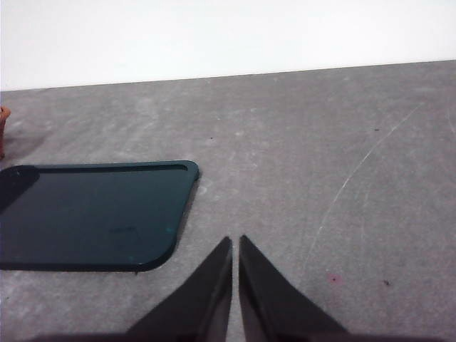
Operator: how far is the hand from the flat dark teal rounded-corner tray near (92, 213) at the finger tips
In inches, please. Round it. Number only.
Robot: 10
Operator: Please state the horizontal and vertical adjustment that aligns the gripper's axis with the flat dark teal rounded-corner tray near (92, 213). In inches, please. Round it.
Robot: left by 6 and down by 4
